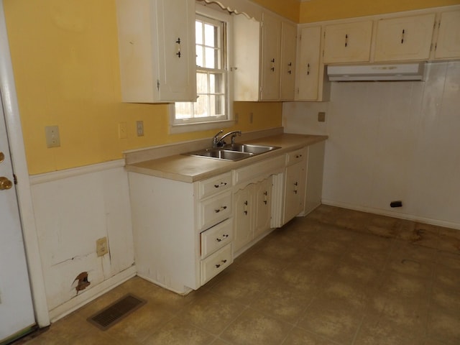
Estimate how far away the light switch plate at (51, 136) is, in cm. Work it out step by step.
Opposite edges: (51, 125), (53, 147)
True span ≈ 12.8 cm
Apparent span = √((53 − 51)² + (147 − 125)²) = 22 px
Focal length ≈ 320 px
Distance = focal length × true span / apparent span = 320 × 12.8 / 22 = 186.2 cm
